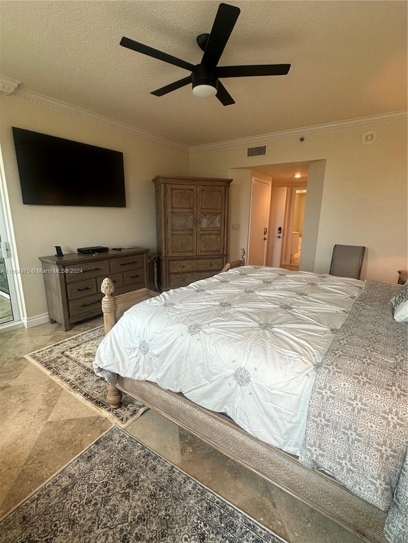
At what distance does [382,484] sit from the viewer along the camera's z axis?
2.69ft

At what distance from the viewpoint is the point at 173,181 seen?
3.95 m

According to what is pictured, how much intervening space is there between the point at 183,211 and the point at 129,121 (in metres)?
1.50

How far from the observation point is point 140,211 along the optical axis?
4.20 meters

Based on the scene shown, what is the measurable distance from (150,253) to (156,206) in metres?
0.83

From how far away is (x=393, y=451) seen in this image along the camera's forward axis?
81 centimetres

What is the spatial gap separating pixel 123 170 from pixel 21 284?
2112 mm

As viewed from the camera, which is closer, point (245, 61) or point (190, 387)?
point (190, 387)

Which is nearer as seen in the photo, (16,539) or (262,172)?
(16,539)

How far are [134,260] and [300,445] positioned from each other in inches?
122

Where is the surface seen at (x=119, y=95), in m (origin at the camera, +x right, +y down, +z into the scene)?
(-0.96, -2.01, 2.79)

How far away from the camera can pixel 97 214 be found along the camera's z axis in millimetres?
3572

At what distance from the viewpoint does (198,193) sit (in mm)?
4109

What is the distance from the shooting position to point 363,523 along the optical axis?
36.8 inches

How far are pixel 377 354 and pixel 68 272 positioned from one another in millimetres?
2972

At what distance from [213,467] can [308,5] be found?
291cm

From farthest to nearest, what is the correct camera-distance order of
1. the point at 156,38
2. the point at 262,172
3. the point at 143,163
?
the point at 262,172
the point at 143,163
the point at 156,38

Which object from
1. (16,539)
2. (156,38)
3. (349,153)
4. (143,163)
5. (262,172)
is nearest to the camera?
(16,539)

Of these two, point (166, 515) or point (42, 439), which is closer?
point (166, 515)

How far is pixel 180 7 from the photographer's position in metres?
1.60

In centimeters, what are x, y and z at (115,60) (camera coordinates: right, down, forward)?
(-77, -185, 214)

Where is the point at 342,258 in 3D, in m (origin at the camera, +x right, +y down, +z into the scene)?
(1.98, -0.19, 3.52)

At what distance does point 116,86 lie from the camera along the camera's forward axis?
2582 millimetres
